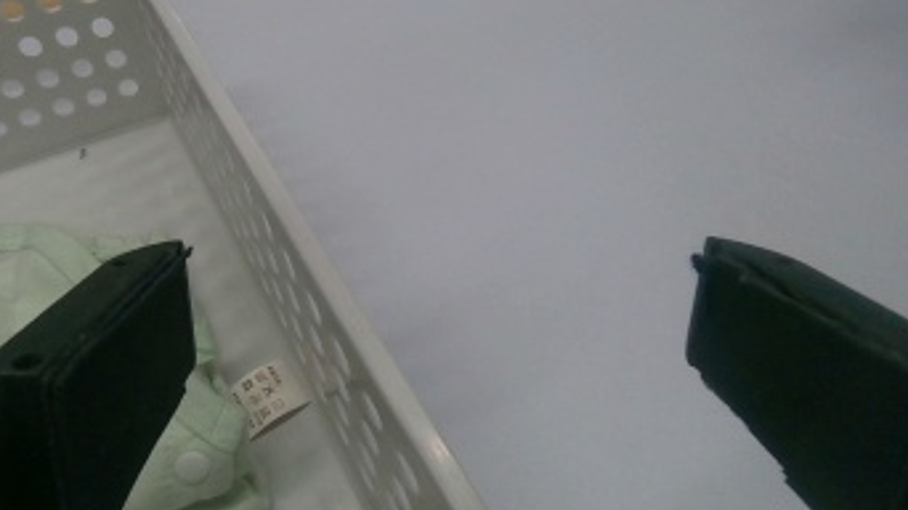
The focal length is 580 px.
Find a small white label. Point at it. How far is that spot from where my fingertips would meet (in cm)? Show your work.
Where the fingertips would meet: pixel (426, 269), depth ~ 11.4 cm
Small white label: pixel (269, 394), depth ~ 19.8 cm
Ahead = object depth - fingertip depth = 19.8 - 11.4 = 8.4 cm
Right of the fingertips ~ -4.7 cm
Down from the fingertips ~ 4.8 cm
Distance = sqrt(ahead**2 + right**2 + down**2) = sqrt(8.4**2 + (-4.7)**2 + 4.8**2) = 10.8 cm
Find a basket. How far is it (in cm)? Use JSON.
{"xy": [86, 134], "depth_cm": 27.3}
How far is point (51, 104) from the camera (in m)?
0.257
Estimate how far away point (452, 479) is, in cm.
10.6
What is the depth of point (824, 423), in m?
0.070
